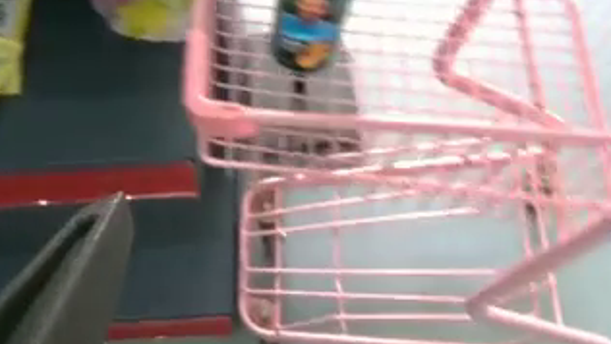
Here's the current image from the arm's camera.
### what is distance of pixel (89, 172) to the camera
0.69 m

### pixel (190, 242) vs pixel (132, 124), which is further away
pixel (190, 242)

### depth of pixel (602, 300)
1.17 m

### Give me the range from the camera to pixel (136, 171).
0.69 m

